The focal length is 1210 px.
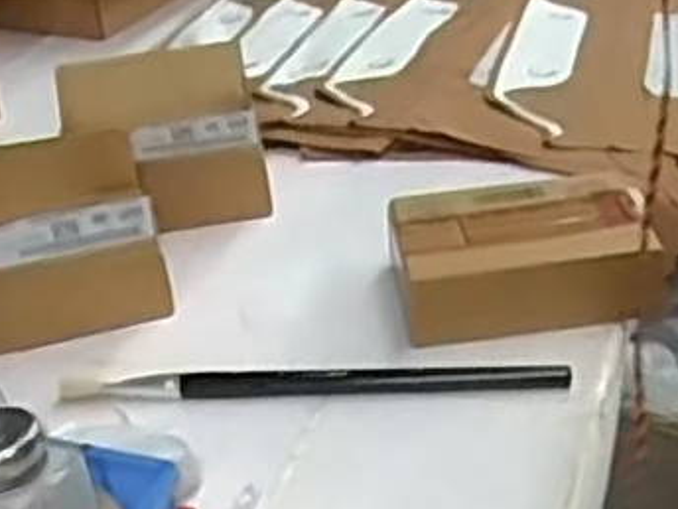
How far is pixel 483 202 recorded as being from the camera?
79.2cm

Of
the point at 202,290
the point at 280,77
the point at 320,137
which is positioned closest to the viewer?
the point at 202,290

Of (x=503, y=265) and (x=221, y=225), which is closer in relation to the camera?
(x=503, y=265)

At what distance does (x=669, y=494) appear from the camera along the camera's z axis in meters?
0.771

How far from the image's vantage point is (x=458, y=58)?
1.076 m

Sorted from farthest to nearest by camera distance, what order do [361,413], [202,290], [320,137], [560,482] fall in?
1. [320,137]
2. [202,290]
3. [361,413]
4. [560,482]

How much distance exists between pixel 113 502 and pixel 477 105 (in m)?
0.537

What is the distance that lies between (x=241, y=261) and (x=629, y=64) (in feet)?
1.349

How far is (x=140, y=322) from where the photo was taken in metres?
0.809

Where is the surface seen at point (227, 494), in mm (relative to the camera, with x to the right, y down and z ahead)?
(-59, 127, 646)

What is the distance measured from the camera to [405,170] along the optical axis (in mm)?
956

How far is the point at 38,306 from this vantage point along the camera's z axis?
77.5 cm

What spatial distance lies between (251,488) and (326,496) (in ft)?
0.133

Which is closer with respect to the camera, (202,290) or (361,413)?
(361,413)

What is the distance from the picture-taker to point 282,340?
0.773 metres

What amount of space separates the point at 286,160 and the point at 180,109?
95 millimetres

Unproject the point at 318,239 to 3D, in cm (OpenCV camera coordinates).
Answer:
(-1.5, -1.1, 89.5)

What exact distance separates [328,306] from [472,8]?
0.484 metres

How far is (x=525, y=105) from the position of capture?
1.014 m

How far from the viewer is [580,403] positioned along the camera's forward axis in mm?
681

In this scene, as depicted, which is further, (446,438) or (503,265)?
(503,265)

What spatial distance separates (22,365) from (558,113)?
19.27 inches

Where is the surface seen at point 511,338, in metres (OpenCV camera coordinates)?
(0.105, 0.051, 0.732)
